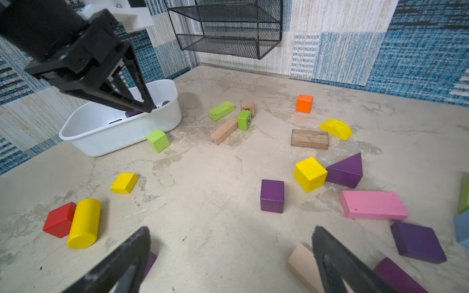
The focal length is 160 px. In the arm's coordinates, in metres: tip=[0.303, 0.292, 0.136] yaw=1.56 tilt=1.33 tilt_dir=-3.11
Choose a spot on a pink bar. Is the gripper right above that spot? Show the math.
Pink bar: at (373, 205)
Spot straight below the gripper: (249, 290)
Gap right in the picture ~ 0.155 m
Gap up in the picture ~ 0.070 m
Picture right, in the arm's axes = (cos(yaw), sin(yaw)) = (cos(1.56), sin(1.56)) = (0.011, 1.000)
Picture up, in the arm's axes = (-sin(yaw), cos(yaw)) = (-1.000, 0.011)
Move = gap right * picture right + gap up * picture up = 0.155 * (0.011, 1.000) + 0.070 * (-1.000, 0.011) = (-0.068, 0.156) m
Goal = tip + move = (0.303, 0.292) + (-0.068, 0.156) = (0.235, 0.448) m
Length of the move = sqrt((-0.068)**2 + 0.156**2) = 0.170 m
Lined up (within 0.02 m)? 0.170 >= 0.02, so no
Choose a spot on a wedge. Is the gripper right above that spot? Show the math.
Wedge: at (346, 171)
Spot straight below the gripper: (249, 290)
Gap right in the picture ~ 0.139 m
Gap up in the picture ~ 0.108 m
Picture right, in the arm's axes = (cos(yaw), sin(yaw)) = (cos(1.56), sin(1.56)) = (0.011, 1.000)
Picture up, in the arm's axes = (-sin(yaw), cos(yaw)) = (-1.000, 0.011)
Move = gap right * picture right + gap up * picture up = 0.139 * (0.011, 1.000) + 0.108 * (-1.000, 0.011) = (-0.106, 0.140) m
Goal = tip + move = (0.303, 0.292) + (-0.106, 0.140) = (0.197, 0.432) m
Length of the move = sqrt((-0.106)**2 + 0.140**2) = 0.176 m
Lined up (within 0.02 m)? 0.176 >= 0.02, so no
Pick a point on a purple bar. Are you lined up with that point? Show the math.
Purple bar: at (396, 276)
Spot straight below the gripper: (249, 290)
Gap right in the picture ~ 0.139 m
Gap up in the picture ~ 0.005 m
Picture right, in the arm's axes = (cos(yaw), sin(yaw)) = (cos(1.56), sin(1.56)) = (0.011, 1.000)
Picture up, in the arm's axes = (-sin(yaw), cos(yaw)) = (-1.000, 0.011)
Move = gap right * picture right + gap up * picture up = 0.139 * (0.011, 1.000) + 0.005 * (-1.000, 0.011) = (-0.003, 0.139) m
Goal = tip + move = (0.303, 0.292) + (-0.003, 0.139) = (0.300, 0.431) m
Length of the move = sqrt((-0.003)**2 + 0.139**2) = 0.139 m
Lined up (within 0.02 m)? 0.139 >= 0.02, so no
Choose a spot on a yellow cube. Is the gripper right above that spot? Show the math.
Yellow cube: at (310, 175)
Spot straight below the gripper: (249, 290)
Gap right in the picture ~ 0.093 m
Gap up in the picture ~ 0.107 m
Picture right, in the arm's axes = (cos(yaw), sin(yaw)) = (cos(1.56), sin(1.56)) = (0.011, 1.000)
Picture up, in the arm's axes = (-sin(yaw), cos(yaw)) = (-1.000, 0.011)
Move = gap right * picture right + gap up * picture up = 0.093 * (0.011, 1.000) + 0.107 * (-1.000, 0.011) = (-0.106, 0.094) m
Goal = tip + move = (0.303, 0.292) + (-0.106, 0.094) = (0.197, 0.386) m
Length of the move = sqrt((-0.106)**2 + 0.094**2) = 0.142 m
Lined up (within 0.02 m)? 0.142 >= 0.02, so no
